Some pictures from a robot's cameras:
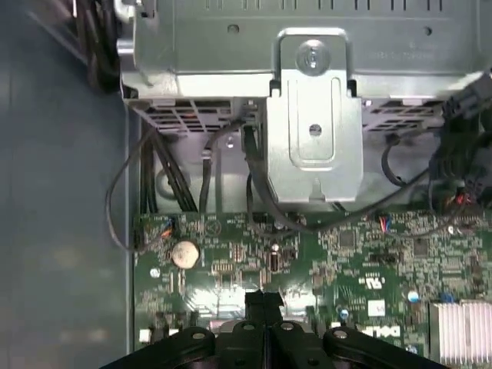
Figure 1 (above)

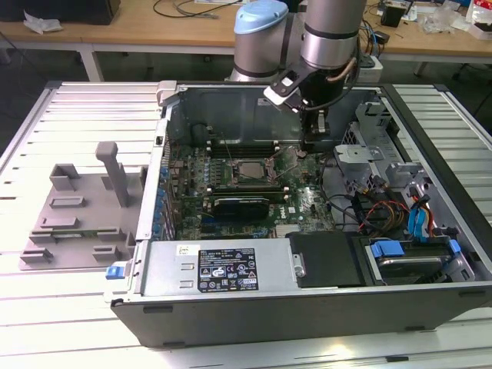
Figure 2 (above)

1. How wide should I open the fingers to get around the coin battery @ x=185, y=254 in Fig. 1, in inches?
0.9 inches
